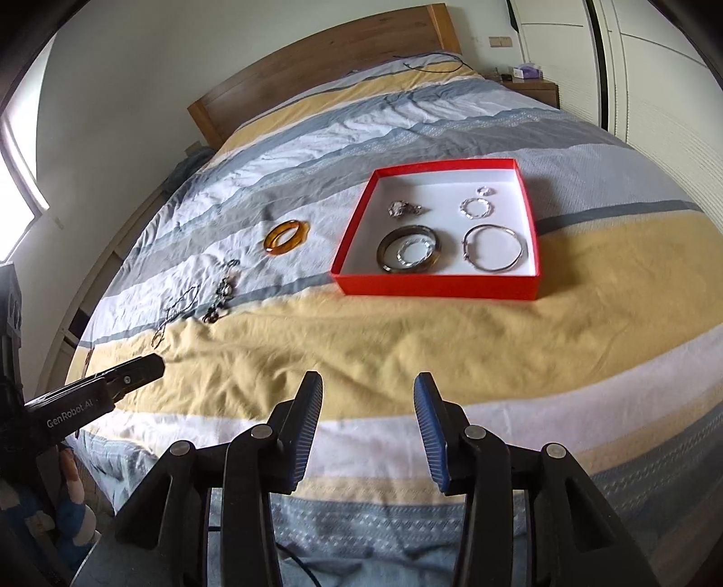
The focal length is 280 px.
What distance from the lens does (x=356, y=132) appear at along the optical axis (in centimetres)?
66.2

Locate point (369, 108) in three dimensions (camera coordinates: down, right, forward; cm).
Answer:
(-74.3, 0.6, 84.6)

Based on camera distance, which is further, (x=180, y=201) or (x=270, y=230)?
(x=180, y=201)

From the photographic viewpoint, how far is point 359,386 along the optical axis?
236 millimetres

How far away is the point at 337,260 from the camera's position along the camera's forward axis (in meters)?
0.297

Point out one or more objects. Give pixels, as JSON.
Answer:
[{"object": "twisted silver bracelet", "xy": [475, 208]}, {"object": "dark bangle", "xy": [409, 249]}, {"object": "amber bangle", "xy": [285, 236]}, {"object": "nightstand", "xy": [531, 88]}, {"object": "thin silver bangle", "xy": [495, 247]}]

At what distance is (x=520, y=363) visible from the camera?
195 mm

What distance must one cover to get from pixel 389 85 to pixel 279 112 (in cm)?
60.9

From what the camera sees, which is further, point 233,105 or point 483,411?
point 233,105

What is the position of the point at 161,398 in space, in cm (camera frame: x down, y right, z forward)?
(12.9, -29.8, 30.4)

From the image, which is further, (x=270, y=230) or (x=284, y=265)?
(x=270, y=230)

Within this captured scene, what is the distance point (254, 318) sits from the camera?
1.066ft

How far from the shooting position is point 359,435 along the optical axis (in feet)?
0.662

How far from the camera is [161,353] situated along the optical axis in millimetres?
366

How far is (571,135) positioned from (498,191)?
0.289 meters

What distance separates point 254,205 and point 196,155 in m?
1.727

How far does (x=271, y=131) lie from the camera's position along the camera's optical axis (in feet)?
3.840

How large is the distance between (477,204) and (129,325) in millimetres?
747
